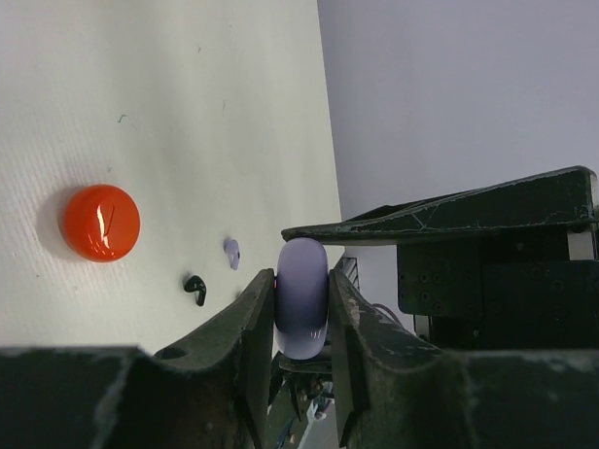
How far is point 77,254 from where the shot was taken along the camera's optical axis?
0.766 ft

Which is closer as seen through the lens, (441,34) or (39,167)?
(39,167)

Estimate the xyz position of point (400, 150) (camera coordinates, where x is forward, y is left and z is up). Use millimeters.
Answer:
(753, -201, 148)

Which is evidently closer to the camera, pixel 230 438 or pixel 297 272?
pixel 230 438

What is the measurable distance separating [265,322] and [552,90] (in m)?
0.733

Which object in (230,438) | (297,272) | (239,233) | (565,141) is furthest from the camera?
(565,141)

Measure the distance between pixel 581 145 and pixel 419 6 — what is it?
1.211 feet

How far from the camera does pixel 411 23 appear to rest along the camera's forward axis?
26.52 inches

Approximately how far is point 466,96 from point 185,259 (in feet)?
1.947

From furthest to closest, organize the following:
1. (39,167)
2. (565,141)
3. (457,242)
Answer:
(565,141) → (39,167) → (457,242)

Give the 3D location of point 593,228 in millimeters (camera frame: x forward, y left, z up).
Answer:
(147, -117, -2)

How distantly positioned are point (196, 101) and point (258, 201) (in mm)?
142

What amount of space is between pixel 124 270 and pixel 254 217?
0.631ft

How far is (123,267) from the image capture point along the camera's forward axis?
0.266 metres

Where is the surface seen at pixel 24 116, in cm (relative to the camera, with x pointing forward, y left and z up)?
(20.6, 14.9, 5.9)

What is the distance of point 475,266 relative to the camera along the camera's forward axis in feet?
0.572

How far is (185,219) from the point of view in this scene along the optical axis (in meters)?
0.328

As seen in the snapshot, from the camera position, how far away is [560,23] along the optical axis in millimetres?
594

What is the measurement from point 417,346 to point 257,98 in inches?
16.57

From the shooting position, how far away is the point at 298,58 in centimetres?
57.3

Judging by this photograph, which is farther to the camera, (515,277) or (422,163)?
(422,163)

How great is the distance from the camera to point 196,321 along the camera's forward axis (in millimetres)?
340

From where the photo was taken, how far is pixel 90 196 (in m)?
0.226
